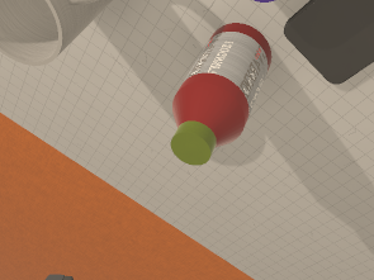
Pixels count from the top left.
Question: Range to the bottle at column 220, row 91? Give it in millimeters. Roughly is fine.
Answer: 336

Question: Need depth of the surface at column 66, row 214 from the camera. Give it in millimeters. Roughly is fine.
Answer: 2471

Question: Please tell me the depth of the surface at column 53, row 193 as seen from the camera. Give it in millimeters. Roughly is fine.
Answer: 2377

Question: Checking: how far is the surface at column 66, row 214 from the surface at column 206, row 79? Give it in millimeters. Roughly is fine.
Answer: 2272

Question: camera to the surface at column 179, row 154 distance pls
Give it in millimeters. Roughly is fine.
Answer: 337

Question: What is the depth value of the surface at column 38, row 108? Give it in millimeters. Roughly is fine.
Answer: 559

